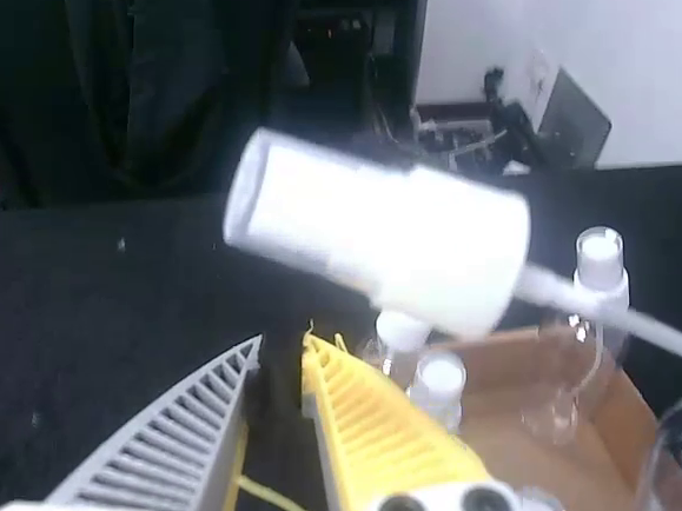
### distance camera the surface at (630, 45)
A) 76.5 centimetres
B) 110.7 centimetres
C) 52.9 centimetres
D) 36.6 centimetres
B

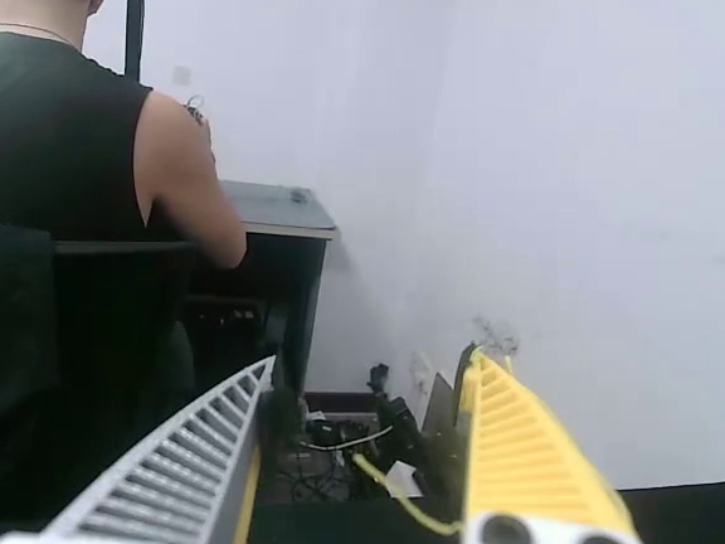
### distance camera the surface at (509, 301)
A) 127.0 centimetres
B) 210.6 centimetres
A

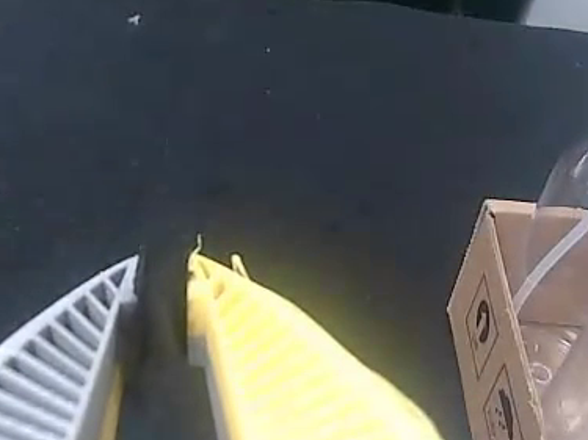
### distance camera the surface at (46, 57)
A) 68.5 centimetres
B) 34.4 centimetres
B

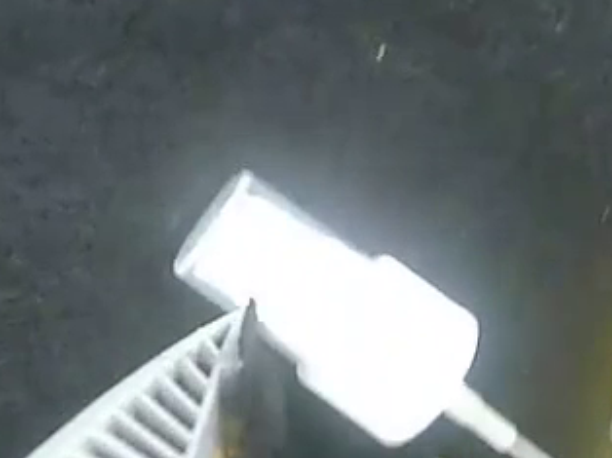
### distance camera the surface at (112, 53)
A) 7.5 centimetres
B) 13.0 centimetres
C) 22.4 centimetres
B

